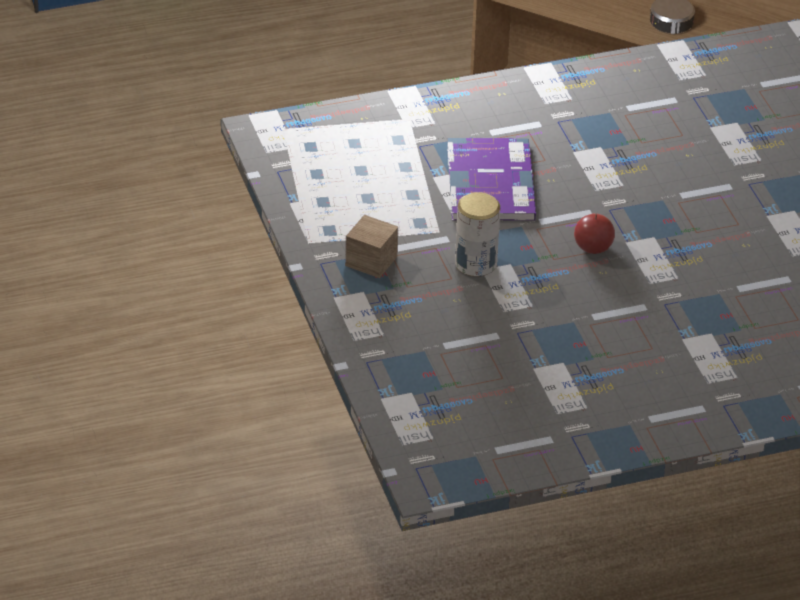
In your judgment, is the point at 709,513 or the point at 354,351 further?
the point at 709,513

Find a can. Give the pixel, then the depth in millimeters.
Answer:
[477, 234], 4928 millimeters

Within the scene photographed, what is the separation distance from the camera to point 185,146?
6320 mm

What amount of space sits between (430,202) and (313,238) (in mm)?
209

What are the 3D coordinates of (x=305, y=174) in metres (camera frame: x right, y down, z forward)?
(-0.153, -0.203, 5.172)

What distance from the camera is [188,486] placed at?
558.8cm

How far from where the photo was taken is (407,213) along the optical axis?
5.103 metres

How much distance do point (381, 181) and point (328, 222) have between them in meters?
0.136

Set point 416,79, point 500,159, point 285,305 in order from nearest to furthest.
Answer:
point 500,159 < point 285,305 < point 416,79

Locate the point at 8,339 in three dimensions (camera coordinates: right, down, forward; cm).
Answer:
(-71.8, 7.2, 587.0)

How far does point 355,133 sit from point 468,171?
0.216 m

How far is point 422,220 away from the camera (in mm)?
5091

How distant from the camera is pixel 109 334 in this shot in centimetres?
588.8

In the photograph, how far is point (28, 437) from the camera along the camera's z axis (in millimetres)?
5672

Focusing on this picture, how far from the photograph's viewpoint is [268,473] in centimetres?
561.8

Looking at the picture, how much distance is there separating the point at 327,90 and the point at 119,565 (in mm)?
1394

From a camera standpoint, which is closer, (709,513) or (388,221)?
(388,221)

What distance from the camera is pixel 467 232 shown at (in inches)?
194.17
